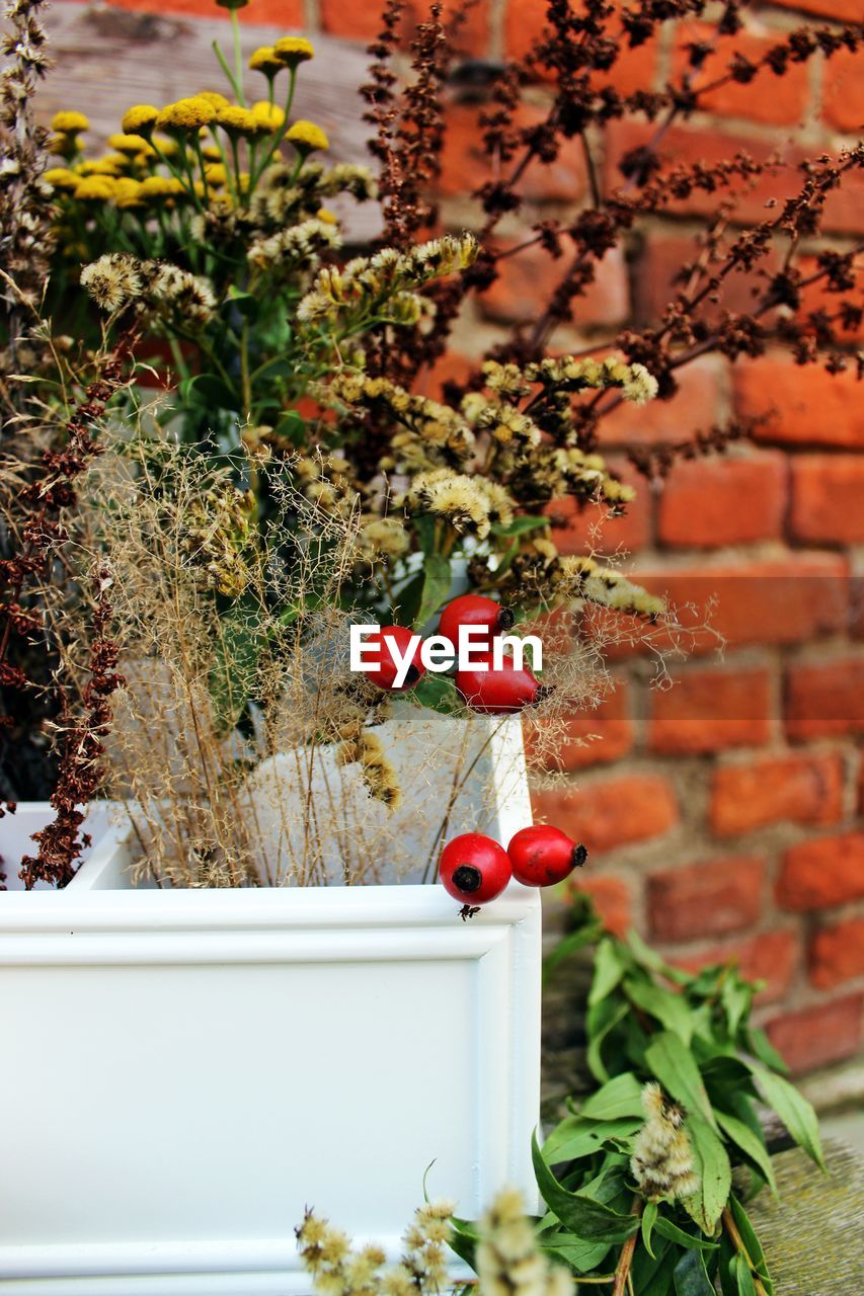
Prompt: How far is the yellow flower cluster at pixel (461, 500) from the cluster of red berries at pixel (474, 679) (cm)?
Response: 6.3 cm

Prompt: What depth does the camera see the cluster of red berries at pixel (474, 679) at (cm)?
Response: 57.1 cm

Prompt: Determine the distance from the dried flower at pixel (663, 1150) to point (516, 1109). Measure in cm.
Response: 6.1 cm

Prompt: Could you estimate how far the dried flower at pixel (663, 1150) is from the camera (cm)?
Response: 53.4 cm

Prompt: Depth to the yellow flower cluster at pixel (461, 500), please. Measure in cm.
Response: 57.6 cm

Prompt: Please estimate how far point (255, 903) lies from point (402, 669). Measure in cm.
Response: 9.4 cm

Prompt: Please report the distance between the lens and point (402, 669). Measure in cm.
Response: 56.5 cm

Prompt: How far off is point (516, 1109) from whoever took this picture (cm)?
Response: 57.5 cm

